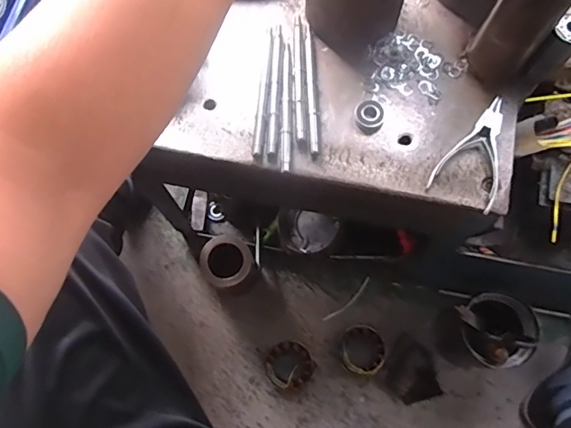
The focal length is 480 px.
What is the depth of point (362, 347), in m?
0.856
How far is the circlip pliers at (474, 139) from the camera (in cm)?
52.6
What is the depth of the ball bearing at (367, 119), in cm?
54.1
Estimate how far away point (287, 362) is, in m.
0.860
